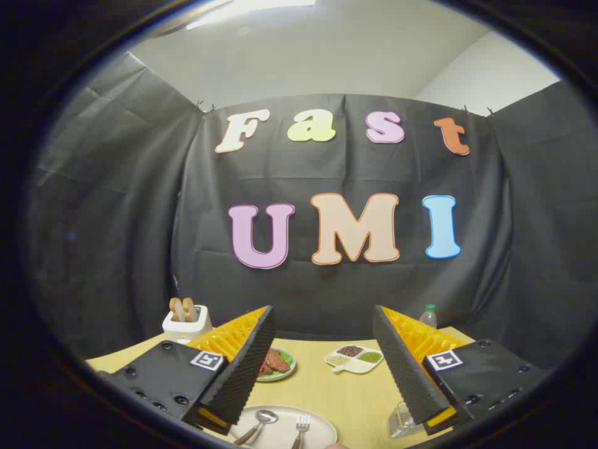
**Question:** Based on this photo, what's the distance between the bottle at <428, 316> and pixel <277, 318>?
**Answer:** 59.7 cm

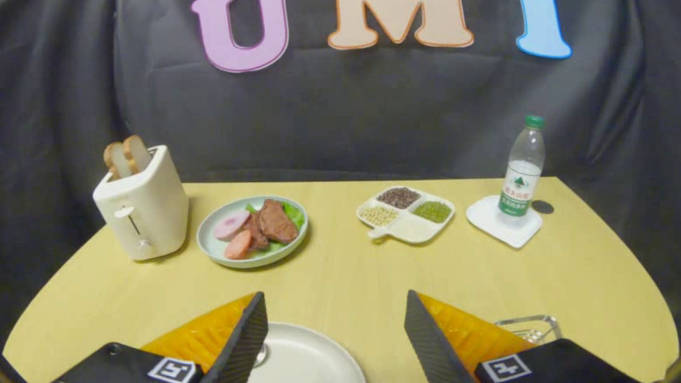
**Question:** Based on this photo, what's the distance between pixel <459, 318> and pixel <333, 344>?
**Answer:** 21.7 cm

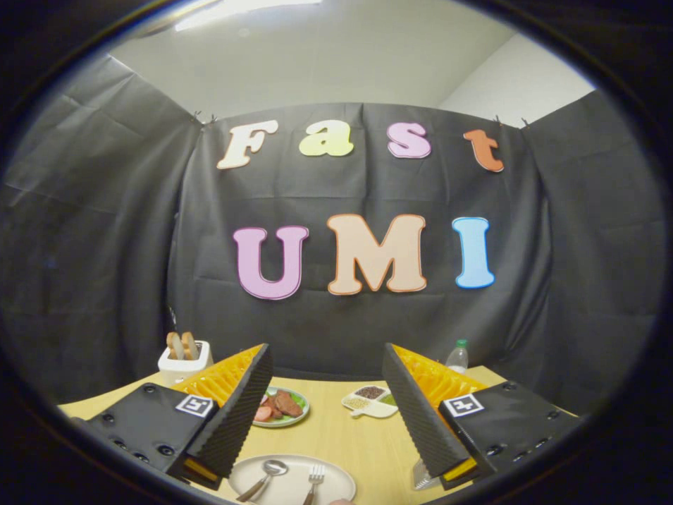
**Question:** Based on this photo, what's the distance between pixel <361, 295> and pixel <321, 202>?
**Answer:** 42.0 cm

